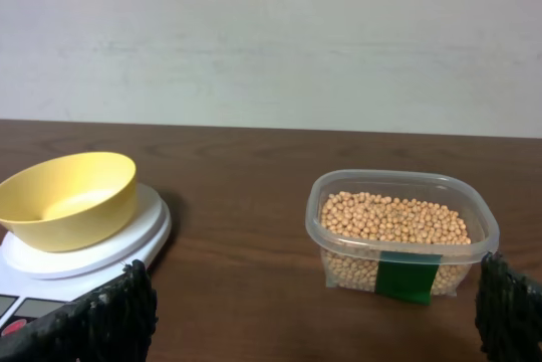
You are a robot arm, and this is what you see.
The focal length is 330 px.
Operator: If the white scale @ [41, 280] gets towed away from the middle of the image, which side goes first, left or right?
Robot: Left
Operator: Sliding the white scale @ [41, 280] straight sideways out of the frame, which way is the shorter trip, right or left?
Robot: Left
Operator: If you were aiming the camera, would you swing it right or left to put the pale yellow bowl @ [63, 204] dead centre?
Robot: Left
